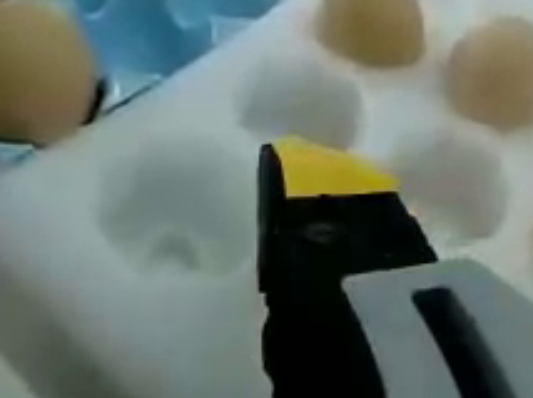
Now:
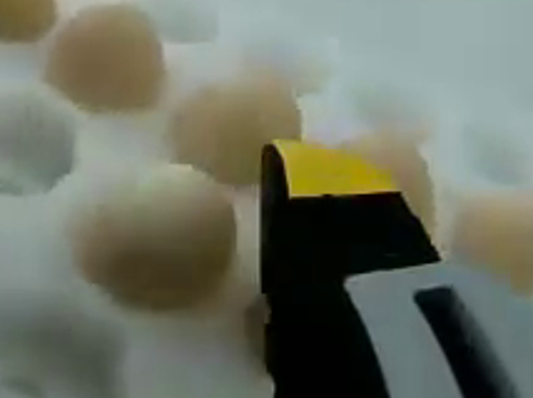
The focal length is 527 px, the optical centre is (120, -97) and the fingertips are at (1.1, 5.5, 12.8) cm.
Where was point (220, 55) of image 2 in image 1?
out of view
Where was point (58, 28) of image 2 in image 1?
[440, 49]
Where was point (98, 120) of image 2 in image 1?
[510, 142]
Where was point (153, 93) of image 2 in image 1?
out of view
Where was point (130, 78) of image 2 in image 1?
out of view
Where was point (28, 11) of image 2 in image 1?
[409, 32]
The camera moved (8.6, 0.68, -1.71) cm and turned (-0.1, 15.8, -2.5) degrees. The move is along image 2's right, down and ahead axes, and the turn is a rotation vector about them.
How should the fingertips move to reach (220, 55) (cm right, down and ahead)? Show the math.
Match in image 1: out of view, so can't triangulate
Depth: about 20.3 cm
Right of the camera: about 4.0 cm
Down from the camera: about 6.2 cm
Offset = (right, down, depth) - fingertips = (4.0, 6.2, 20.3) - (1.1, 5.5, 12.8) = (2.9, 0.7, 7.5) cm
Would the fingertips close on that exact spot? no
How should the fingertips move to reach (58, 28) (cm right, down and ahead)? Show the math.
Match in image 1: (440, 49)
Lens distortion: too large to triangulate
Depth: about 20.1 cm
Right of the camera = (x - centre x) * depth / focal length = (58 - 120) * 20.1 / 527 = -2.4 cm
Down from the camera = (y - centre y) * depth / focal length = (28 - (-97)) * 20.1 / 527 = 4.8 cm
Offset = (right, down, depth) - fingertips = (-2.4, 4.8, 20.1) - (1.1, 5.5, 12.8) = (-3.5, -0.7, 7.3) cm
Would the fingertips close on that exact spot? no
